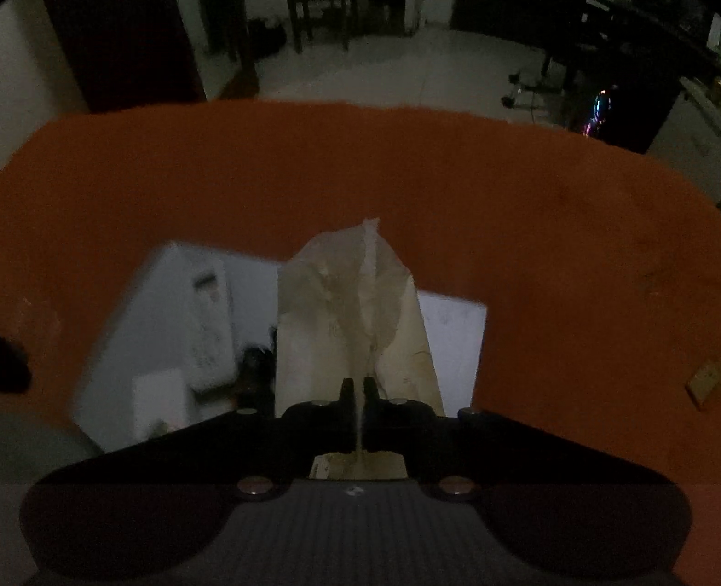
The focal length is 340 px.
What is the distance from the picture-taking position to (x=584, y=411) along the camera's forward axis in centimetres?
23.6

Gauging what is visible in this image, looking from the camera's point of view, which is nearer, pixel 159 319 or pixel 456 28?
pixel 159 319

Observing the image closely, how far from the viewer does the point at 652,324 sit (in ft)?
0.882

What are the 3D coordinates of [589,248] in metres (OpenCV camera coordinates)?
(0.252, -0.054, 0.320)

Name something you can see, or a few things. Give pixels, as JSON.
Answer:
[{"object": "beige bag", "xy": [355, 308]}]

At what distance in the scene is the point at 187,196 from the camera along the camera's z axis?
0.393 m

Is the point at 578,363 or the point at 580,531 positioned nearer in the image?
the point at 580,531

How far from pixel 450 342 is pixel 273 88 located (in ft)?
6.884

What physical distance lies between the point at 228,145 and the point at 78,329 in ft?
1.052

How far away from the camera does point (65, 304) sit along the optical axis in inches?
12.67

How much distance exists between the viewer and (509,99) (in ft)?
4.542

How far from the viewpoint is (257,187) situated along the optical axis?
0.388 m

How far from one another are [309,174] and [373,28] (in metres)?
2.879

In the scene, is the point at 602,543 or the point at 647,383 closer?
the point at 602,543

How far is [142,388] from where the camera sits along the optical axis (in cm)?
23.9

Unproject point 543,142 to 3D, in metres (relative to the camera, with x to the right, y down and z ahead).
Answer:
(0.262, -0.222, 0.416)

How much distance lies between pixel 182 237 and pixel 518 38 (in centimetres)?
324.8

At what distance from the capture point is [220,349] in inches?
10.47
